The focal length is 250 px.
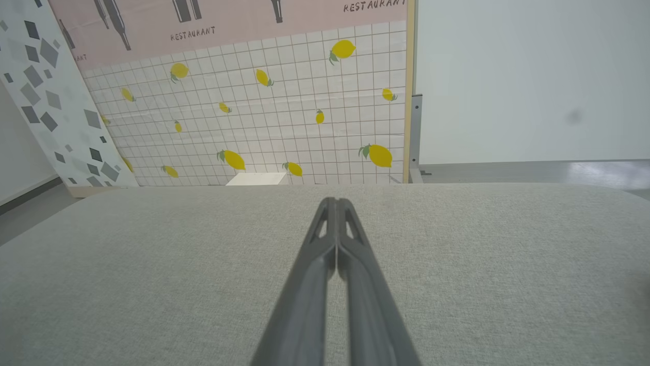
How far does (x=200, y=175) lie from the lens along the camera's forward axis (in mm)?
1094

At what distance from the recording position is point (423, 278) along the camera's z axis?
24.0cm

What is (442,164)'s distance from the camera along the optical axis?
1.01 m

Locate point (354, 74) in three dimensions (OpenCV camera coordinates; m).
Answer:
(0.090, -0.329, 0.764)

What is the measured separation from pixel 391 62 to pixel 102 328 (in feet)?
2.62

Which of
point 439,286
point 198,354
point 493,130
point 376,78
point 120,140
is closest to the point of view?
point 198,354

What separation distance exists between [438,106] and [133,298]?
0.97 m

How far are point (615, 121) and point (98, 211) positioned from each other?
4.813 feet

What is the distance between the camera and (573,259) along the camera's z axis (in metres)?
0.24

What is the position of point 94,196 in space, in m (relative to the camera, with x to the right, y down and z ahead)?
(-0.506, 0.031, 0.552)

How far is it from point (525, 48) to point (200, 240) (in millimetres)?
1034

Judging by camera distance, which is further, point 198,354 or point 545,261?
point 545,261

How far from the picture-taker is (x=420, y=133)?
970mm

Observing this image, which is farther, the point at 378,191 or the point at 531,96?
the point at 531,96

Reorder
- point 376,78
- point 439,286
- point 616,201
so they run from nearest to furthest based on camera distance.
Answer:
point 439,286
point 616,201
point 376,78

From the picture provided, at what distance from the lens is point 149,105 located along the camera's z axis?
0.97 meters

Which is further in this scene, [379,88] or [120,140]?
[120,140]

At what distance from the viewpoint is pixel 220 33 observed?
2.589 ft

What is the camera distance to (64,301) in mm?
272

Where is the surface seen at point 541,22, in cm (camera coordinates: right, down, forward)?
(65.5, -48.6, 73.0)

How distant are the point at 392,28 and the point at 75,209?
855mm

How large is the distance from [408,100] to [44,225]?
89.8 cm

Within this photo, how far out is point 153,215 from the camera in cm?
41.9
